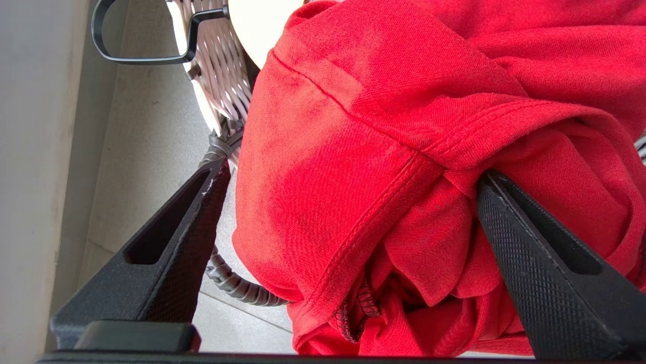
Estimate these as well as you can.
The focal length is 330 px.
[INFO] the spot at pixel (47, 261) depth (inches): 21.9
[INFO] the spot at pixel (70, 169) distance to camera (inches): 19.9
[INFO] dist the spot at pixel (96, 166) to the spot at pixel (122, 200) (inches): 3.8
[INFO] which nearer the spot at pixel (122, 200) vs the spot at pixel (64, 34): spot at pixel (64, 34)
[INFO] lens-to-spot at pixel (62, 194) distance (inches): 20.1
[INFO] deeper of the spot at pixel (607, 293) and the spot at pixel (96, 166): spot at pixel (96, 166)
